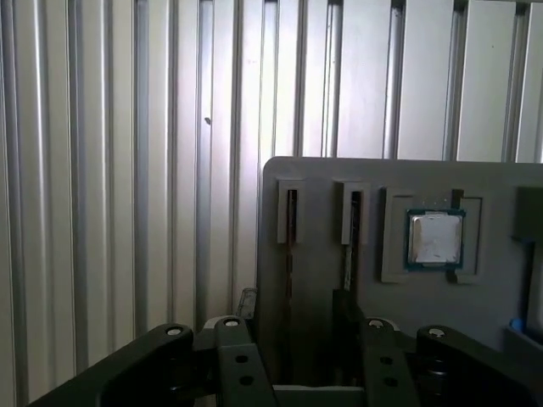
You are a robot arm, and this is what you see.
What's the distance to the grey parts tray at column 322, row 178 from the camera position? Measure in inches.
8 in
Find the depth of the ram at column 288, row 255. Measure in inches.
8 in
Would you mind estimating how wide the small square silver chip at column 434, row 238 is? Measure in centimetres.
3 cm
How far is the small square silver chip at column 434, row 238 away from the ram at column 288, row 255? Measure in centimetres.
9 cm
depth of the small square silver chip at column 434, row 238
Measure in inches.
8 in
